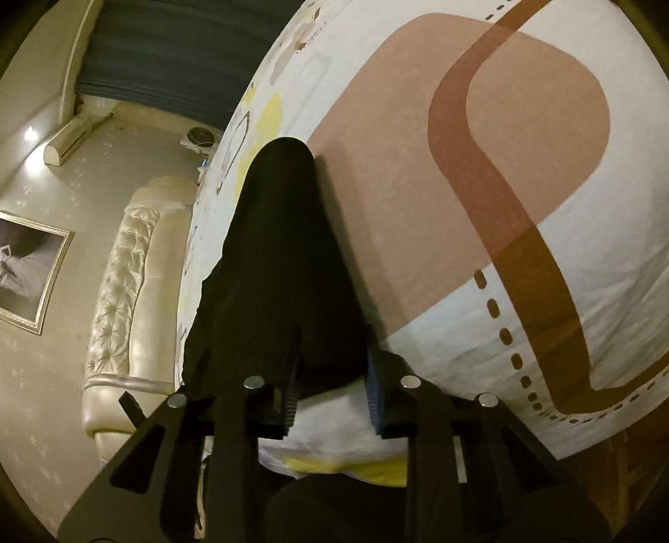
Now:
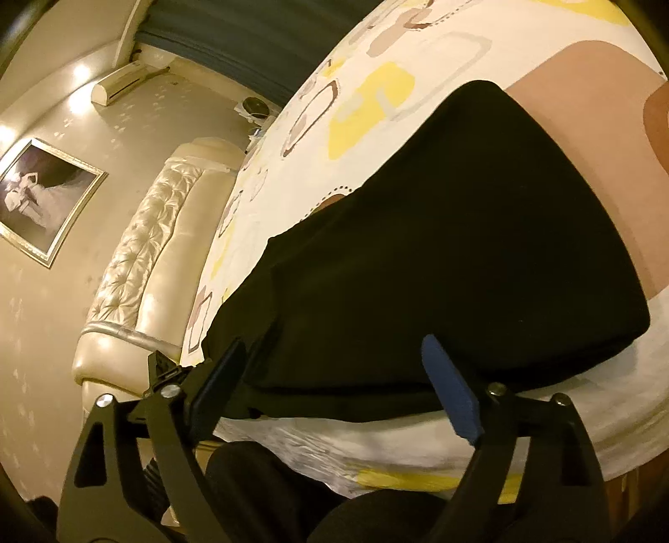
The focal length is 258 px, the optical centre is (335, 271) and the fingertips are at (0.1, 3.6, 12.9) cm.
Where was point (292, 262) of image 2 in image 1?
[208, 303]
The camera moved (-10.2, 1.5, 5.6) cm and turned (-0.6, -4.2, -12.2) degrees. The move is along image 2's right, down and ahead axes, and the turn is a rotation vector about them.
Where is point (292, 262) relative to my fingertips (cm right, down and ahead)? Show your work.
Match in image 1: (208, 303)
Lens distortion: too large to triangulate
Depth by eye ≈ 25.9 cm
Right of the camera = (x − centre x) × depth ÷ focal length = (292 − 335) × 25.9 ÷ 258 = -4.3 cm
Down from the camera = (y − centre y) × depth ÷ focal length = (262 − 271) × 25.9 ÷ 258 = -0.9 cm
Offset = (right, down, depth) − fingertips = (-4.3, -0.9, 25.9) − (0.1, 3.6, 12.9) = (-4.4, -4.5, 13.0) cm
Is that point where the fingertips would close? no
